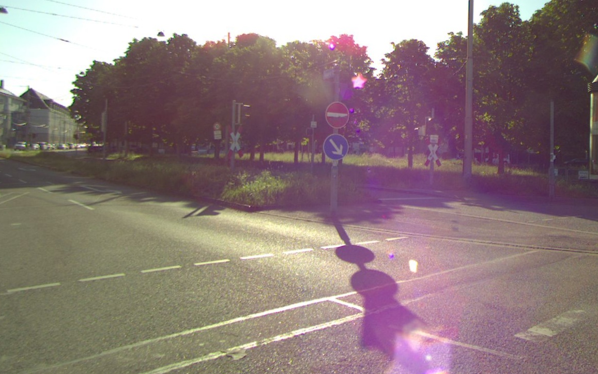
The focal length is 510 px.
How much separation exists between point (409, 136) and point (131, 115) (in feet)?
119

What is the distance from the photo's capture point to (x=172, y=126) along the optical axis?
52.6 meters

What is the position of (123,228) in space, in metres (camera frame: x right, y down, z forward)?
(-3.32, 0.74, 10.43)

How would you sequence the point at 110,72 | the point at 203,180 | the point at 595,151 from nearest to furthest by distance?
the point at 203,180 → the point at 595,151 → the point at 110,72

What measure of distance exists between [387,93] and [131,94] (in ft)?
113

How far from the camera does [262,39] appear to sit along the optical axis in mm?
38129

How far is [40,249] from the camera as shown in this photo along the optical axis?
8487mm

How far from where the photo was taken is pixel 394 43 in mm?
34967

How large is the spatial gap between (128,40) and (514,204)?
5273cm

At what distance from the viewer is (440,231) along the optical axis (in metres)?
9.65

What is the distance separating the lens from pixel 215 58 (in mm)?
37718

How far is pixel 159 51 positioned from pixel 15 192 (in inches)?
1382

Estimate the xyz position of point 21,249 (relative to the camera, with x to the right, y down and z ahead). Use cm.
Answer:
(-418, 88, 847)

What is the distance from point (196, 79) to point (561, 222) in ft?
122

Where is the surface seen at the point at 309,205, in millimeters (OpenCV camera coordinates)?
(326, 464, 14077)

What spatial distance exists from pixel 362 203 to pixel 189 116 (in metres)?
30.2

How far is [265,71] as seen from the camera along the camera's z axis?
36.8 meters

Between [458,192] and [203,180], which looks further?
[458,192]

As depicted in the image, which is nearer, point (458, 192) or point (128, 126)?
point (458, 192)

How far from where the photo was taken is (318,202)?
14.4m

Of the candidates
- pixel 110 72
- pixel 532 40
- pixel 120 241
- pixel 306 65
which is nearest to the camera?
pixel 120 241

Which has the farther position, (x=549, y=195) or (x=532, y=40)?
(x=532, y=40)

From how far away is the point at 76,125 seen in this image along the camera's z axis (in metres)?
82.3
